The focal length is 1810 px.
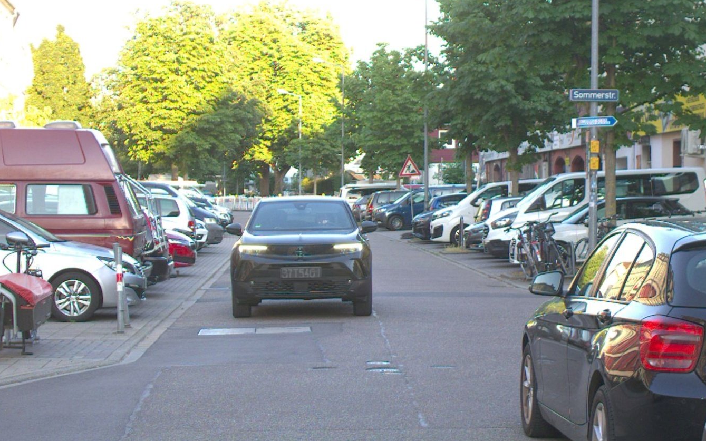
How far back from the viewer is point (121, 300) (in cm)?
2224

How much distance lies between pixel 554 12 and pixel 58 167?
10940 millimetres

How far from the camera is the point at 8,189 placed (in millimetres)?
24786

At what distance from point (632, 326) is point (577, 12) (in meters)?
24.4

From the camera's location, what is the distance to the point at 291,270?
72.3 feet

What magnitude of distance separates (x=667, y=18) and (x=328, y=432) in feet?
71.1

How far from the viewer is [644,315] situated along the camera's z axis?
336 inches

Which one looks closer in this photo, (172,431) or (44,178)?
(172,431)

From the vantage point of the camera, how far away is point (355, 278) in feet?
73.2

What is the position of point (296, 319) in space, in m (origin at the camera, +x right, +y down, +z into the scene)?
(-0.71, 1.21, 22.26)

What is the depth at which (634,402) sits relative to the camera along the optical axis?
27.2 feet

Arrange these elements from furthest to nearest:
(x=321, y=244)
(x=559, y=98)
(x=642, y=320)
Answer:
(x=559, y=98)
(x=321, y=244)
(x=642, y=320)

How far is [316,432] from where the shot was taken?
11.9 metres

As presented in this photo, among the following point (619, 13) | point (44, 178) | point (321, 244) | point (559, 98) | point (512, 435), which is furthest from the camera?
point (559, 98)

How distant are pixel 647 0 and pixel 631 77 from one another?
1.77m

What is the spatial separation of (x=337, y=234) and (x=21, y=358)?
631cm

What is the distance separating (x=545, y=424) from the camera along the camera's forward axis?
11159 mm

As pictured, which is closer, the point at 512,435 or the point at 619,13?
the point at 512,435

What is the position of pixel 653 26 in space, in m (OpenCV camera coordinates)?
(5.86, -3.77, 35.28)

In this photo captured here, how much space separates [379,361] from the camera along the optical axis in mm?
16661

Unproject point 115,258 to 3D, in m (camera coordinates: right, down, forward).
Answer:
(-2.94, 0.48, 22.35)

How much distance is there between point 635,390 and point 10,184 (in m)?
17.6

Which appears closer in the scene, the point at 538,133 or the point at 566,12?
the point at 566,12
